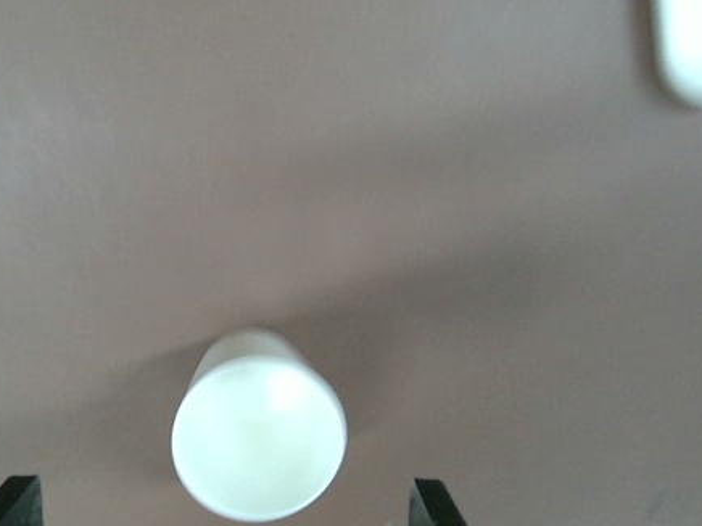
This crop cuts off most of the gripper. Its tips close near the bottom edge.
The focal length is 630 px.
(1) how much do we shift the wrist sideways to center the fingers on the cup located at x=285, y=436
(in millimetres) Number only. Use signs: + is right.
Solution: +19
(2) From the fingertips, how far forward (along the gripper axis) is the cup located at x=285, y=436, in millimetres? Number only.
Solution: 105
